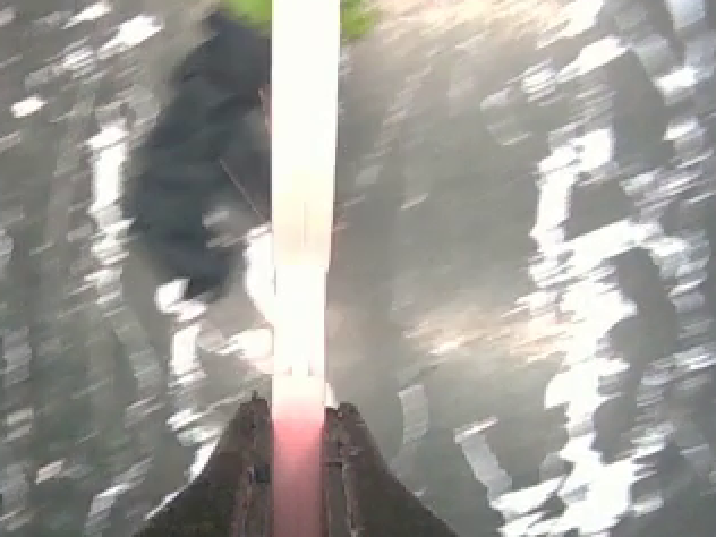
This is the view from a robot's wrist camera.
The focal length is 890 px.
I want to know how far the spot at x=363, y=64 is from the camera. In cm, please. 37.0 cm
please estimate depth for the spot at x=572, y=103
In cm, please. 37.7 cm
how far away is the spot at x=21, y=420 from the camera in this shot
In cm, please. 39.6 cm
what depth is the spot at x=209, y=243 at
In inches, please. 15.1 in
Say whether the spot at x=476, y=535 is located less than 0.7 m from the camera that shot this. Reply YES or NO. YES
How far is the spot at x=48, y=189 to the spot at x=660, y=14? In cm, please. 26.4 cm
